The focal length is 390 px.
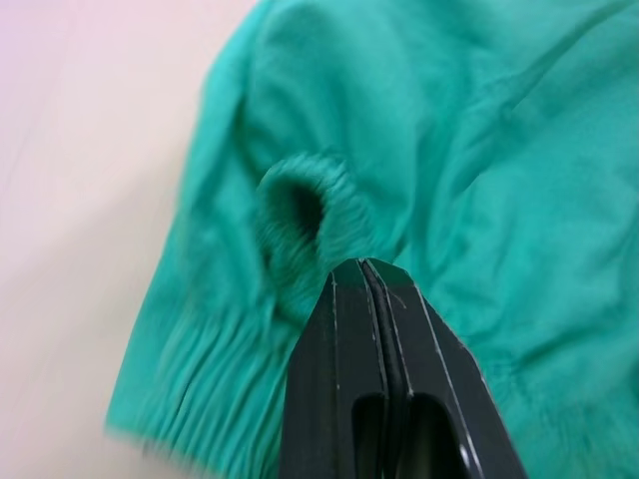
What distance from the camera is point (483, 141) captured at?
10.7 centimetres

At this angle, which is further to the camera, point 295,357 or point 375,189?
point 375,189

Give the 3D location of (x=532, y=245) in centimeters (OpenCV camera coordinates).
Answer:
(5.4, 0.2, 10.0)

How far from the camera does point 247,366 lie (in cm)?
8.3

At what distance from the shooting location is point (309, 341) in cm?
6.5

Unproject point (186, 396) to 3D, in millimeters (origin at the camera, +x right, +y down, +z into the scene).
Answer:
(-28, 33, 81)

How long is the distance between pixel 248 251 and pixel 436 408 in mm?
55

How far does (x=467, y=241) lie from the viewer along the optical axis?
0.10 m

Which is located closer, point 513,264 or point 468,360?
point 468,360

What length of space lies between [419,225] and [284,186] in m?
0.04

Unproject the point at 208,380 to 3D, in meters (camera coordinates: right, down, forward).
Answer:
(-0.023, 0.030, 0.082)

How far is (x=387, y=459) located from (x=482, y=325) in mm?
45

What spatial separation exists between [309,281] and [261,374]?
0.02 m

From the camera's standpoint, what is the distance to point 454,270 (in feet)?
0.33

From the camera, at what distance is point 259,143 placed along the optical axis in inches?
3.91

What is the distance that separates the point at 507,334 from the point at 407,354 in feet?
0.14

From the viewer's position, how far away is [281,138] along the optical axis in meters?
0.10

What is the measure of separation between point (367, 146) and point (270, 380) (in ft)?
0.20

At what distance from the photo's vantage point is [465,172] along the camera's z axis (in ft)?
0.35

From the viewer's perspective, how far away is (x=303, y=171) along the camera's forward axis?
0.09m

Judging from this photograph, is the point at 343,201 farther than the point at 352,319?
Yes
